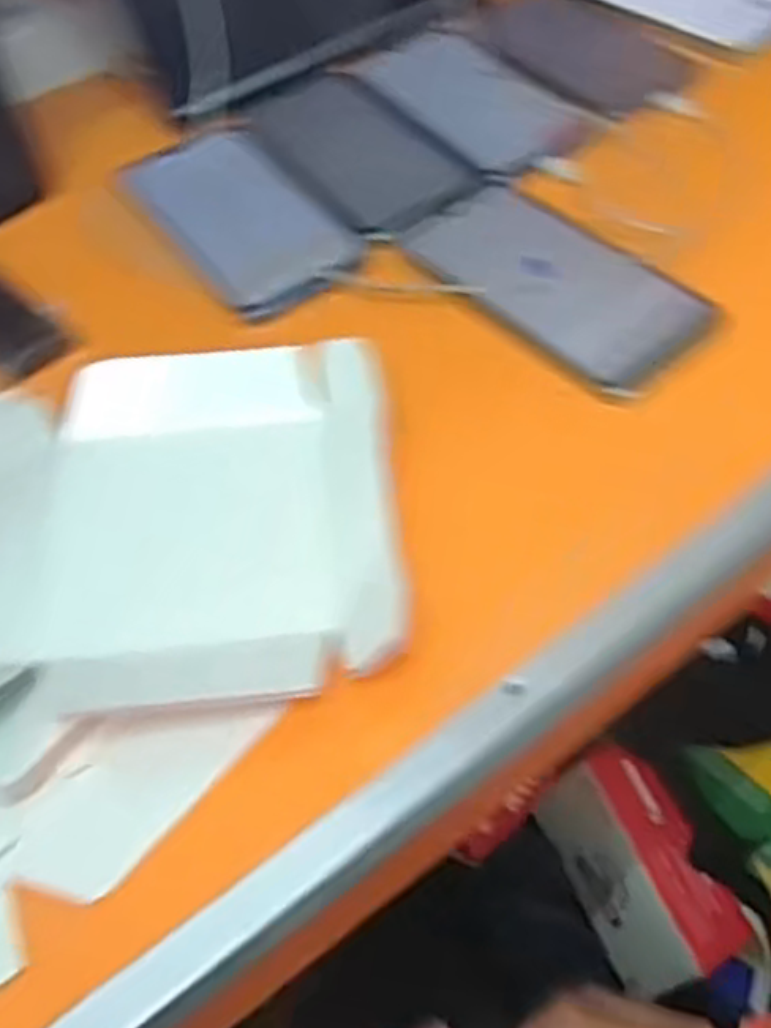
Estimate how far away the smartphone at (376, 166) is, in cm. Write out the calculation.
Edge pixels: (278, 94), (431, 217)
Physical size parallel to the image plane ≈ 11.3 cm
Size in the image = √((431 - 278)² + (217 - 94)²) = 196 px
Focal length ≈ 1150 px
Depth = focal length × physical size / size in the image = 1150 × 11.3 / 196 = 66.3 cm
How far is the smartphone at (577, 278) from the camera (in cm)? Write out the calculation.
Edge pixels: (434, 217), (675, 361)
Physical size parallel to the image plane ≈ 14.4 cm
Size in the image = √((675 - 434)² + (361 - 217)²) = 281 px
Depth = focal length × physical size / size in the image = 1150 × 14.4 / 281 = 58.9 cm
